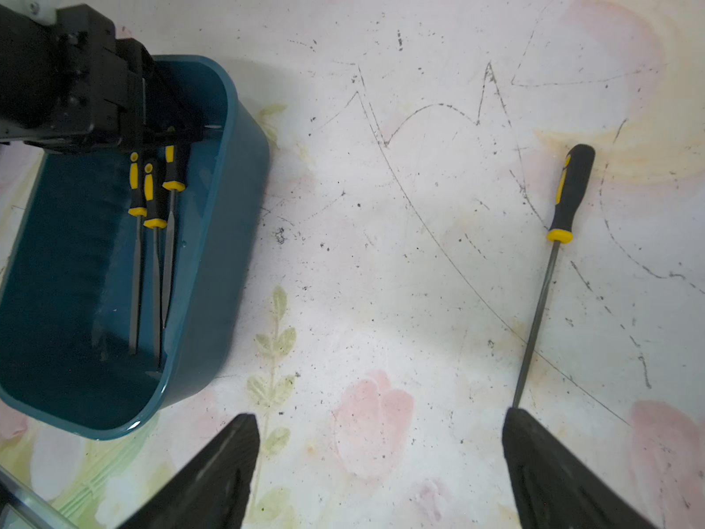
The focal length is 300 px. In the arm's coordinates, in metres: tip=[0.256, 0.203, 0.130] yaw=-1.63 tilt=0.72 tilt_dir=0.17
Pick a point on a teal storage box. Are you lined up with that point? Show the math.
Teal storage box: pixel (65, 373)
Going straight down, the gripper lands at: (411, 378)
Error right in the picture: about -0.271 m
Error up in the picture: about -0.004 m
Picture right, in the arm's axes = (cos(yaw), sin(yaw)) = (cos(-1.63), sin(-1.63)) = (-0.059, -0.998)
Picture up, in the arm's axes = (-sin(yaw), cos(yaw)) = (0.998, -0.059)
Move = error right * picture right + error up * picture up = -0.271 * (-0.059, -0.998) + (-0.004) * (0.998, -0.059) = (0.012, 0.271) m
Goal = tip + move = (0.256, 0.203) + (0.012, 0.271) = (0.268, 0.474) m
Length of the move = sqrt(0.012^2 + 0.271^2) = 0.271 m
Lined up (within 0.02 m)? 0.271 >= 0.02, so no
